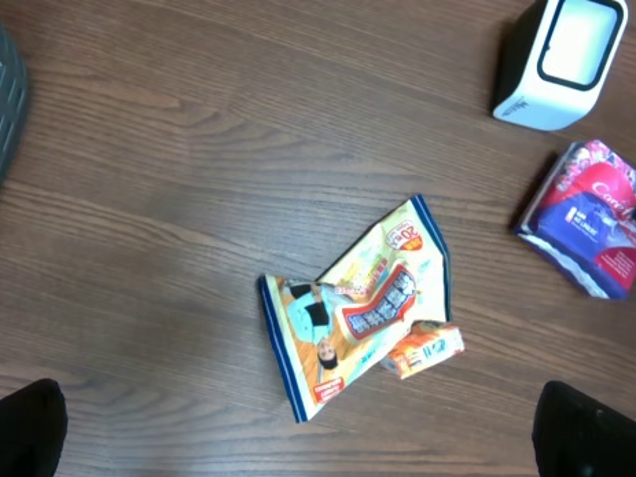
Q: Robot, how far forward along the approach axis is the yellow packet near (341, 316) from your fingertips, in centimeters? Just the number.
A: 27.8
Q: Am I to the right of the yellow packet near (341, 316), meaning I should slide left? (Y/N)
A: N
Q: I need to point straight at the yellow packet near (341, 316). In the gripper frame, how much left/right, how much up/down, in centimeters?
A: right 4.5; down 17.0
